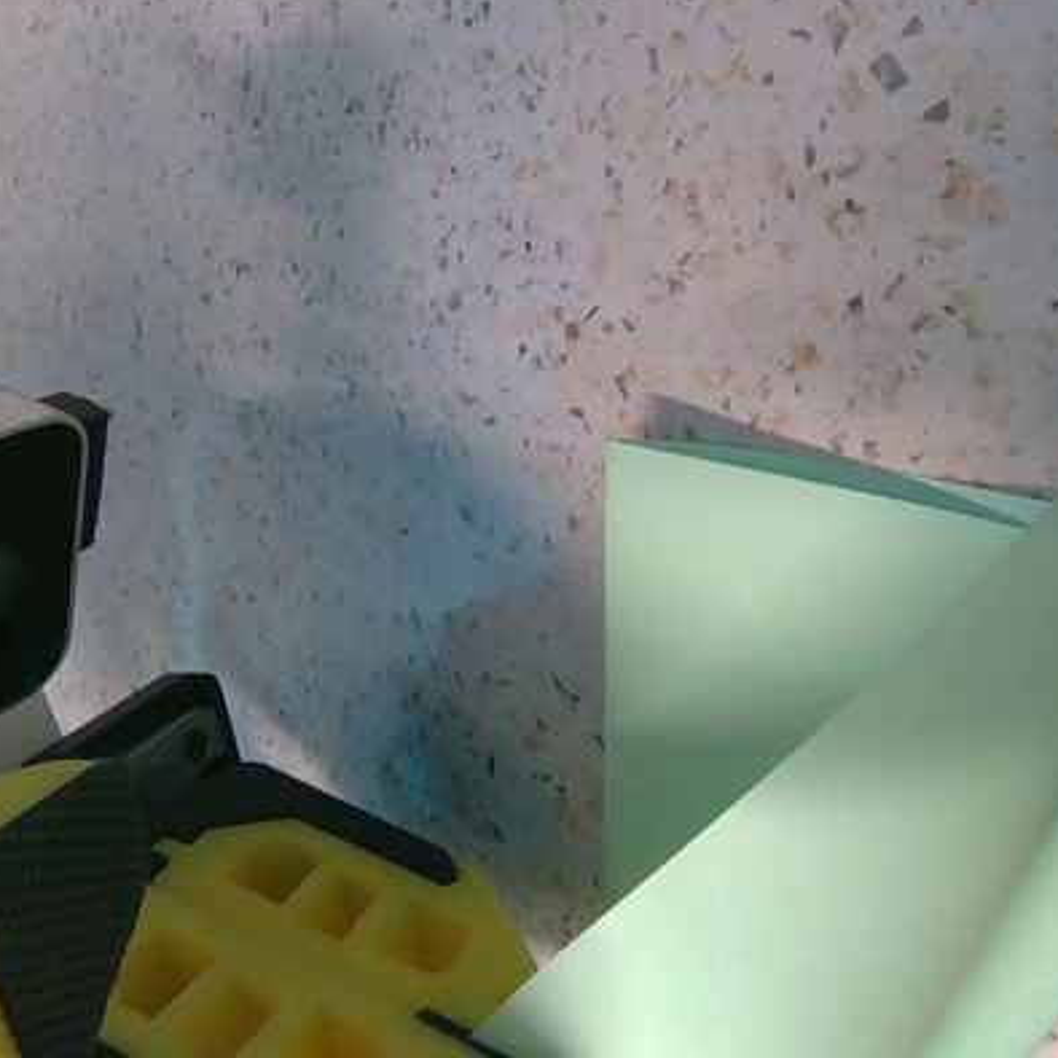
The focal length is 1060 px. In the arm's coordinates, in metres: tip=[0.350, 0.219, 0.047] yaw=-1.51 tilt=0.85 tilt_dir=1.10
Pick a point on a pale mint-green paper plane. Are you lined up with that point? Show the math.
Pale mint-green paper plane: pixel (895, 694)
Where the gripper would land if lowered vertically: (772, 756)
Error right in the image ≈ 0.008 m
Error up in the image ≈ 0.007 m
Image right, in the arm's axes = (cos(yaw), sin(yaw)) = (cos(-1.51), sin(-1.51)) = (0.061, -0.998)
Image up, in the arm's axes = (-sin(yaw), cos(yaw)) = (0.998, 0.061)
Move = error right × image right + error up × image up = 0.008 × (0.061, -0.998) + 0.007 × (0.998, 0.061) = (0.007, -0.008) m
Target = tip + move = (0.350, 0.219) + (0.007, -0.008) = (0.357, 0.211) m
Length of the move = √(0.007² + (-0.008)²) = 0.011 m
Lined up (within 0.02 m)? 0.011 < 0.02, so yes
